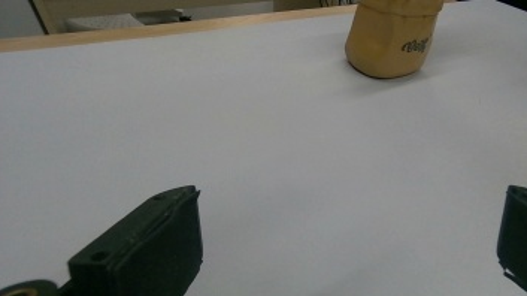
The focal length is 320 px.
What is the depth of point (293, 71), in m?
0.315
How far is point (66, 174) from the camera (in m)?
0.189
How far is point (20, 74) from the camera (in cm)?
26.5
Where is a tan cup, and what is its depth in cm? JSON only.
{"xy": [388, 41], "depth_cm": 29.2}
